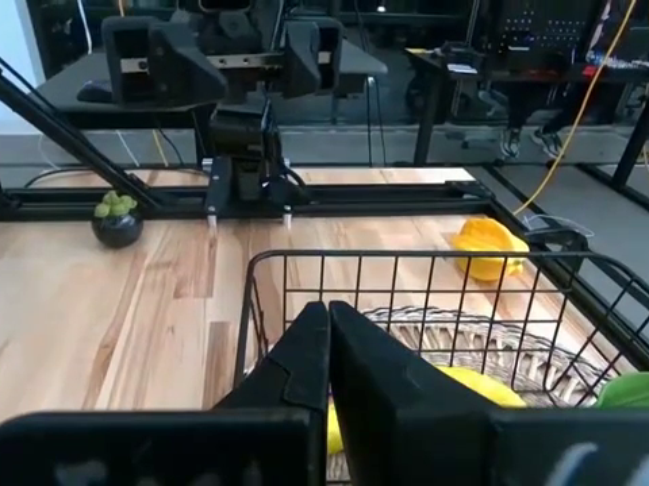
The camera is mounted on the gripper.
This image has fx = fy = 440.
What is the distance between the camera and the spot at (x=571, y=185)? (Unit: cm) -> Roughly 291.5 centimetres
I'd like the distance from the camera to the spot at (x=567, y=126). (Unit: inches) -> Roughly 108.0 inches
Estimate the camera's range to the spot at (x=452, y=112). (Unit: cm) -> Roughly 335.5 centimetres
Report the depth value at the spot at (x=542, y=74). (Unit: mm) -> Roughly 2145 millimetres
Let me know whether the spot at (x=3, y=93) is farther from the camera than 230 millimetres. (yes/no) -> Yes
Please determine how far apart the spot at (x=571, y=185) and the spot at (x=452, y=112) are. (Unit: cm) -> Roughly 97.4 centimetres
